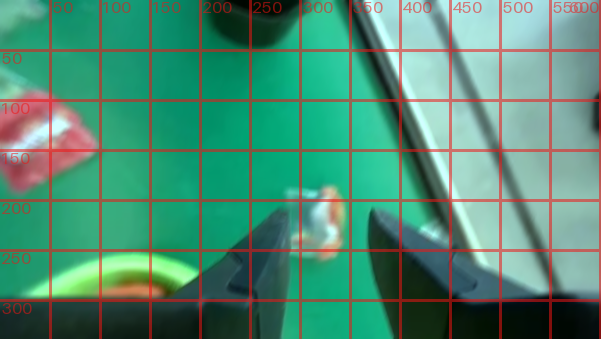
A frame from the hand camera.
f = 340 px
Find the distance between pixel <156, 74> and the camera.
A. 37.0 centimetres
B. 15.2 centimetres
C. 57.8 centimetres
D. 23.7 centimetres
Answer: A.
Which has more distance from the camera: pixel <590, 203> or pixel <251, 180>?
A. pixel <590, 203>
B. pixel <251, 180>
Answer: A.
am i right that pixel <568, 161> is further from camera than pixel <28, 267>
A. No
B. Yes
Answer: B.
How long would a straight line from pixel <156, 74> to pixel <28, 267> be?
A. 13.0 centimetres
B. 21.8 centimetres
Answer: B.
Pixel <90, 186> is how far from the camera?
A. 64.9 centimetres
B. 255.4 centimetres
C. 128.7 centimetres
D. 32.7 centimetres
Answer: D.
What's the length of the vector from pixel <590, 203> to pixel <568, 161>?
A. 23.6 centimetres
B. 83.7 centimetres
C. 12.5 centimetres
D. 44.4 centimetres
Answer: A.
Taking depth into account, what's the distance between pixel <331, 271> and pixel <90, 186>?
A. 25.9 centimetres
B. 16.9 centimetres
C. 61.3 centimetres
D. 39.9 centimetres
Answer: A.
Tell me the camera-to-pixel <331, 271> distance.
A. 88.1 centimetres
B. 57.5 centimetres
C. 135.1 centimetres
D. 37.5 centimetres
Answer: D.
